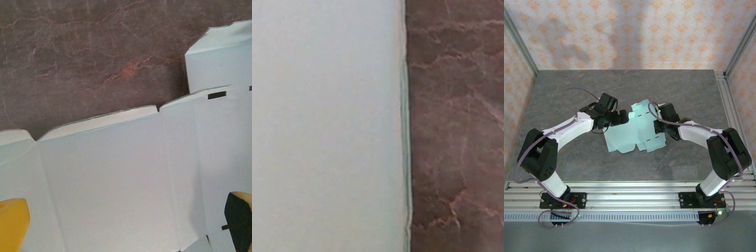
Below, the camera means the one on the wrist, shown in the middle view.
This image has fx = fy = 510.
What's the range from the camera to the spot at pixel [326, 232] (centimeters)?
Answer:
Roughly 12.9 cm from the viewpoint.
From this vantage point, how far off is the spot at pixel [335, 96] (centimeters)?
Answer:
Estimated at 13.7 cm.
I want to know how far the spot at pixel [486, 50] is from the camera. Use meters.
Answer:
The spot at pixel [486, 50] sits about 0.143 m away.
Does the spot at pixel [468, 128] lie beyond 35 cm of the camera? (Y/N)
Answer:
N
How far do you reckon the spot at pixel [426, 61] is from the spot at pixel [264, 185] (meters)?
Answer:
Looks like 0.056 m.
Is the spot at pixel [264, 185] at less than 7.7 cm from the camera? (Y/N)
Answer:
N
